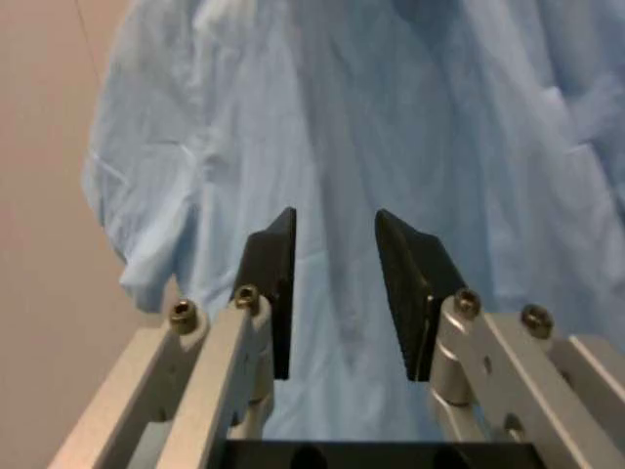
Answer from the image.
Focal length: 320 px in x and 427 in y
the surface at <66, 414> depth from viewpoint:
0.447 m
